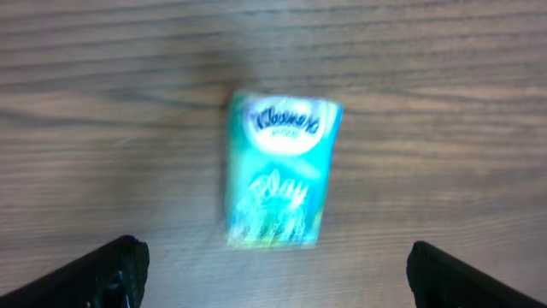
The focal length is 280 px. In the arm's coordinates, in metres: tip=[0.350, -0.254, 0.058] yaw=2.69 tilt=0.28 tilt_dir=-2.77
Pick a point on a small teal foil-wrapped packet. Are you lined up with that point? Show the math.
Small teal foil-wrapped packet: at (284, 127)
Where the gripper would land: (258, 209)
Error right in the picture: about 0.012 m
Error up in the picture: about 0.038 m
Picture right, in the arm's axes = (cos(yaw), sin(yaw)) = (cos(2.69), sin(2.69)) = (-0.900, 0.436)
Picture up, in the arm's axes = (-sin(yaw), cos(yaw)) = (-0.436, -0.900)
Move = error right * picture right + error up * picture up = 0.012 * (-0.900, 0.436) + 0.038 * (-0.436, -0.900) = (-0.027, -0.029) m
Goal = tip + move = (0.350, -0.254) + (-0.027, -0.029) = (0.323, -0.283) m
Distance to move = sqrt((-0.027)^2 + (-0.029)^2) = 0.040 m
Lined up (within 0.02 m)? 0.040 >= 0.02, so no
